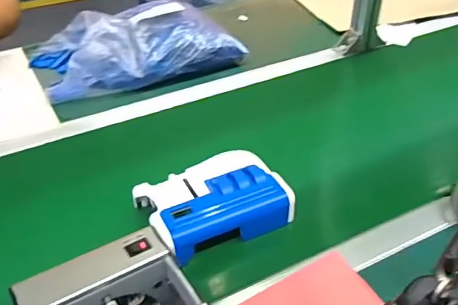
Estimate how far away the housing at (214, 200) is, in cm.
62.1
